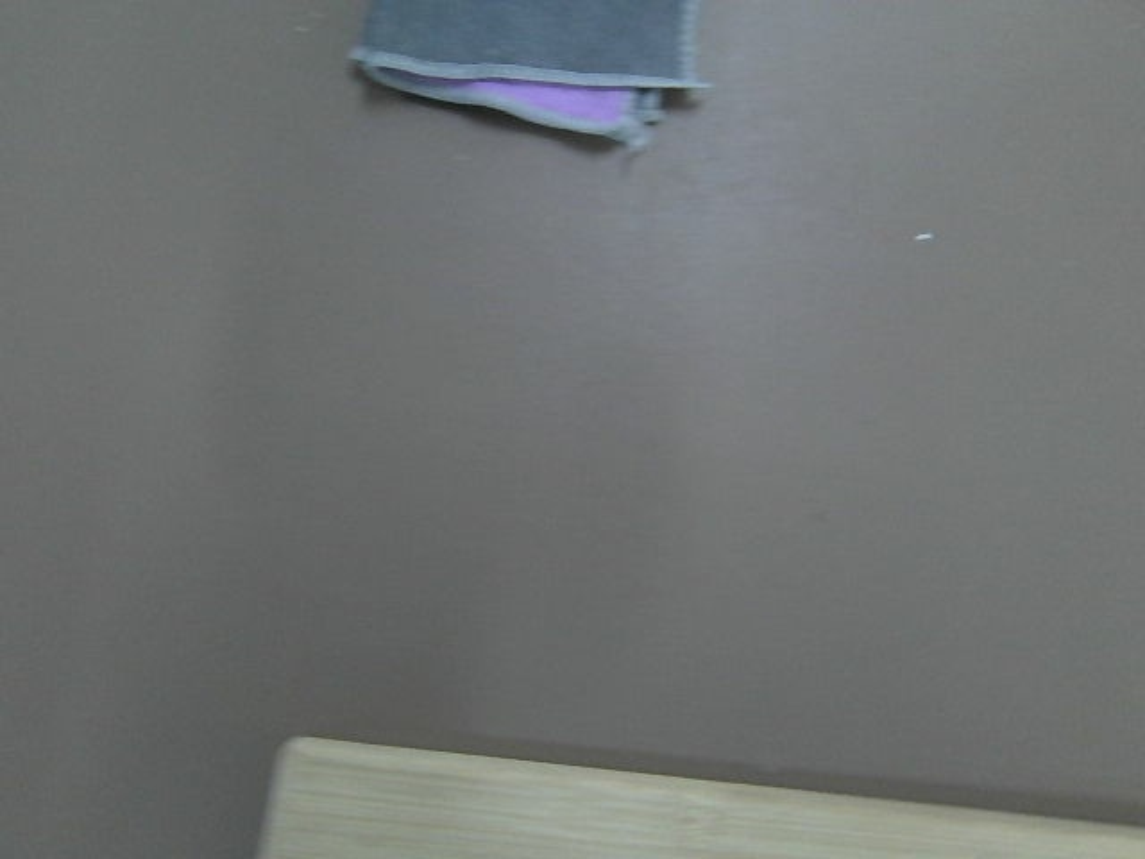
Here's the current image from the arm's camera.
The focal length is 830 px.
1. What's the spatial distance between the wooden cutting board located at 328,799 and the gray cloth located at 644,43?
Straight line: 314 millimeters.
